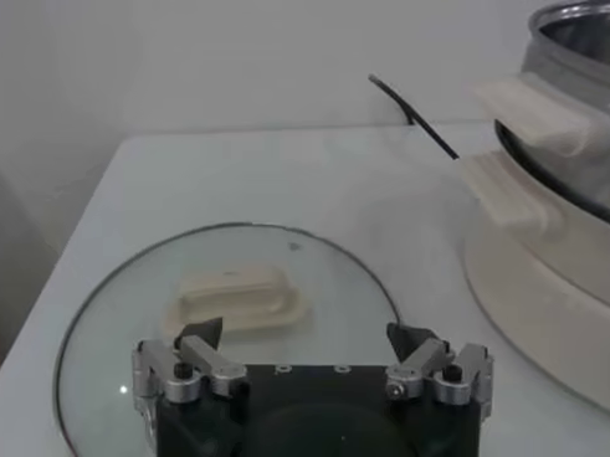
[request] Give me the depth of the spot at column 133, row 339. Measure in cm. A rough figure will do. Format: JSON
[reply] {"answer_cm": 33}
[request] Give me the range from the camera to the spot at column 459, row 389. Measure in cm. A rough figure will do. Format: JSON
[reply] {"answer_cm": 15}
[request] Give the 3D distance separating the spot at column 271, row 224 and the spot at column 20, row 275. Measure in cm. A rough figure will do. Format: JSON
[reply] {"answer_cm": 60}
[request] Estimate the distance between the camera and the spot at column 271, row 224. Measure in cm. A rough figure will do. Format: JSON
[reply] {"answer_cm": 45}
